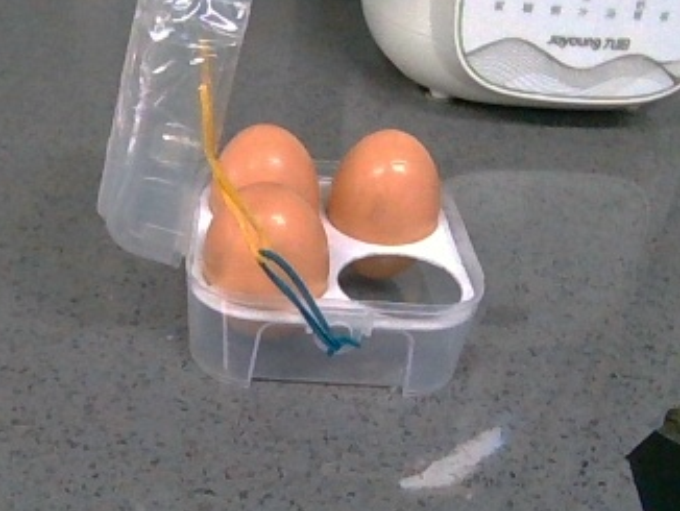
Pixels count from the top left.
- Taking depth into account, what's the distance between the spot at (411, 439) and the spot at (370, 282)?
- 5.7 cm.
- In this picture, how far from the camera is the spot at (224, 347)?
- 26.8 cm.
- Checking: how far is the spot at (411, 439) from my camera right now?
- 26.4 cm.
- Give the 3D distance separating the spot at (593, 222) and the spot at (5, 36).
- 42.0 cm.
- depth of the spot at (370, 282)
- 29.2 cm.
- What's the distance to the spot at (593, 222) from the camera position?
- 41.5 cm.
